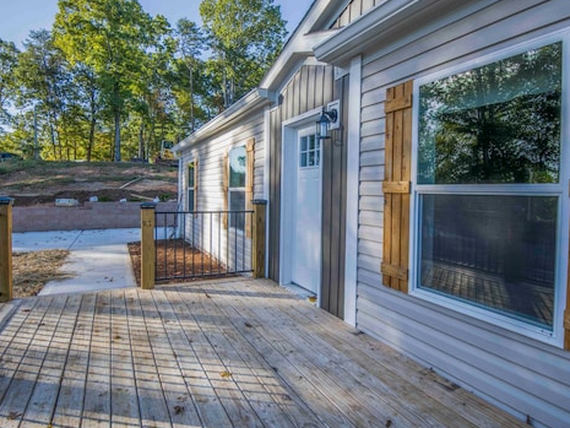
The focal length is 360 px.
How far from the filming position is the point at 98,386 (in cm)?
220

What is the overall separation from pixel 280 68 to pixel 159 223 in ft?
31.6

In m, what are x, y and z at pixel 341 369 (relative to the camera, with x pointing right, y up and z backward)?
(0.38, -1.03, -2.38)

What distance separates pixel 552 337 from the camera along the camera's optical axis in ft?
5.44

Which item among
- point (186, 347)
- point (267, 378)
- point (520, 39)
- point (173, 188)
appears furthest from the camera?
point (173, 188)

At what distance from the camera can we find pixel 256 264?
16.1 feet

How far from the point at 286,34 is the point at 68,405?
804 inches

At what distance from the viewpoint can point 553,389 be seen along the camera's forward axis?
1671 millimetres

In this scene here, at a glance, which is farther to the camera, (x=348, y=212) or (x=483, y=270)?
(x=348, y=212)

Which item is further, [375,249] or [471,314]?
[375,249]

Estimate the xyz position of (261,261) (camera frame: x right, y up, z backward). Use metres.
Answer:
(-0.31, -0.65, -4.91)

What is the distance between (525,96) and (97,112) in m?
26.0

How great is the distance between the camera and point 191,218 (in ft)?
29.9

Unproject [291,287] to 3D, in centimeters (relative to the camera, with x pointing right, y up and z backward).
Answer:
(8, -89, -436)

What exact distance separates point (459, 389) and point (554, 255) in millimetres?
1001

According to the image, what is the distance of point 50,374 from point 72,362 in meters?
0.18

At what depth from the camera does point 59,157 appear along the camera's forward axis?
1108 inches

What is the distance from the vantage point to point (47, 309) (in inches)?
143

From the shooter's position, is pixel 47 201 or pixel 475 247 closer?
pixel 475 247

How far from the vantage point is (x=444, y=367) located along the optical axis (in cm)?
226

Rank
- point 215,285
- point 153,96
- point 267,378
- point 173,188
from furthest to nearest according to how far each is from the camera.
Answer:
1. point 153,96
2. point 173,188
3. point 215,285
4. point 267,378

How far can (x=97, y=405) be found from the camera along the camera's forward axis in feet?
6.59

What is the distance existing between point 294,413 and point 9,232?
342 cm
